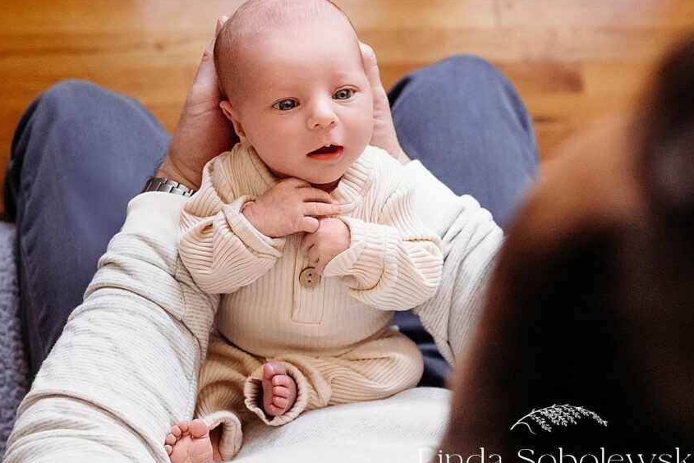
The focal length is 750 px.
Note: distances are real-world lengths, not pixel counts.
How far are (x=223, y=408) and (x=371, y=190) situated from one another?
9.5 inches

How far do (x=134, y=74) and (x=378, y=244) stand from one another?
757 mm

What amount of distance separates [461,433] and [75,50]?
43.6 inches

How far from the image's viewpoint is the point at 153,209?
702 millimetres

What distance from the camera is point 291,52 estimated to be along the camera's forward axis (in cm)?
60

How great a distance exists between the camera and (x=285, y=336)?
694 mm

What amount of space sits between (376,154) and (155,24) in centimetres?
71

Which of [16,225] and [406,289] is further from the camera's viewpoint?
[16,225]

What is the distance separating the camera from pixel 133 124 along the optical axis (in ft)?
3.02

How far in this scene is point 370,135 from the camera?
0.64m

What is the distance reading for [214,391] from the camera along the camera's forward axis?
2.26 feet

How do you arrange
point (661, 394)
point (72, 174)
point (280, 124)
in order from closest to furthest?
point (661, 394) → point (280, 124) → point (72, 174)

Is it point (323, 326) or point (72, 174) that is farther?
point (72, 174)

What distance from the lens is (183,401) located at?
63 centimetres

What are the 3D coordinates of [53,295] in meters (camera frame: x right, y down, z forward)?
(-0.31, 0.07, 0.78)

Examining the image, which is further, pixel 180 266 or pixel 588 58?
pixel 588 58

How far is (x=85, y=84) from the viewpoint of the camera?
94 cm

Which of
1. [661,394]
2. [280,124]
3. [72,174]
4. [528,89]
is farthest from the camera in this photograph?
[528,89]

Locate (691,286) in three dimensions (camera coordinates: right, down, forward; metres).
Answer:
(0.12, 0.02, 0.25)

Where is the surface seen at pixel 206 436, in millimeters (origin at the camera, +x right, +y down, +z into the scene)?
(-113, 165, 605)

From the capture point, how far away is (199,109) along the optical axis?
2.49 feet

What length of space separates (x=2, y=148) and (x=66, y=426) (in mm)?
805

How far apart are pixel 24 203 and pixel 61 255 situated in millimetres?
136
